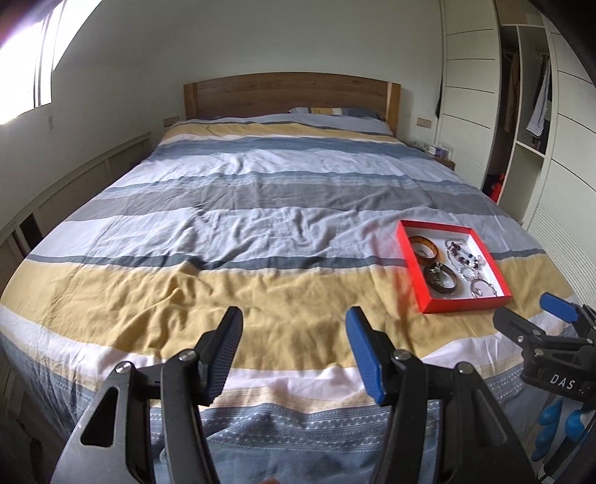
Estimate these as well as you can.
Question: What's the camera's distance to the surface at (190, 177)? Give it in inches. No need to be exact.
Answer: 28 inches

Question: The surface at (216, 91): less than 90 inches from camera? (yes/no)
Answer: yes

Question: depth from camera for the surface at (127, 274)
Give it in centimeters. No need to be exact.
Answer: 34 centimeters

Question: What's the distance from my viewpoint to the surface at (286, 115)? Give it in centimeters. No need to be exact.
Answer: 145 centimeters

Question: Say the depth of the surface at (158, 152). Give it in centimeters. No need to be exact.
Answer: 109 centimeters

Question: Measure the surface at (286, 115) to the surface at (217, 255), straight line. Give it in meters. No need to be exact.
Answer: 1.45 meters

